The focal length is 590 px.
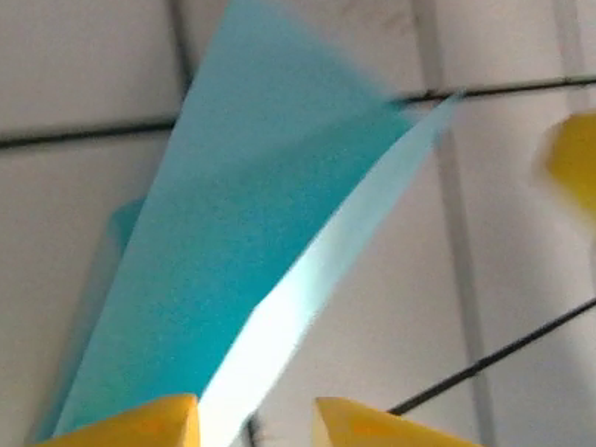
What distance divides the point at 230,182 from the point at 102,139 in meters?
0.037

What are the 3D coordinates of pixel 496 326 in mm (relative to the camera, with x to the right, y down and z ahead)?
(75, 39, 231)

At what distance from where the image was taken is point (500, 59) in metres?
0.240

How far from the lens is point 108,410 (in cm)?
13.4

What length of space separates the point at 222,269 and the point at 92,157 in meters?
0.045

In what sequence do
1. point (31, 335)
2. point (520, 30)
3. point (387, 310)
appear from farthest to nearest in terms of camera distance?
point (520, 30)
point (387, 310)
point (31, 335)

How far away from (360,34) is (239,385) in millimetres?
116

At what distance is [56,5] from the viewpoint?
0.423ft

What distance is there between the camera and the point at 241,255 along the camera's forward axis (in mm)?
159

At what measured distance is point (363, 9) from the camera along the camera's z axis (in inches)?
7.54

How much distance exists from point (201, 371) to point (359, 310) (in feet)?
0.191

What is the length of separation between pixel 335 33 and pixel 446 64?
54 mm

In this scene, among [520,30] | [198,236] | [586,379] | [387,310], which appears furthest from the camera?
[586,379]

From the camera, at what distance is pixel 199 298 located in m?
0.150

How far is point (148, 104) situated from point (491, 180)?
0.473 ft

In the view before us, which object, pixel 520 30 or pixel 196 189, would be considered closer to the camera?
pixel 196 189

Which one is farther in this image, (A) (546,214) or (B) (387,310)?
(A) (546,214)

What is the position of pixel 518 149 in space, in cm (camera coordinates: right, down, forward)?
(8.9, -3.0, 24.5)

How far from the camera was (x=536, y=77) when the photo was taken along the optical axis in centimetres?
25.5

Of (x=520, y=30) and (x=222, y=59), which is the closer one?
(x=222, y=59)

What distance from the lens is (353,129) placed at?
18.7 cm

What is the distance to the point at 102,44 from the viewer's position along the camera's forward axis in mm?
136

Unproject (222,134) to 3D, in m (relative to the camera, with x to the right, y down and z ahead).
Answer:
(-0.021, -0.024, 0.156)
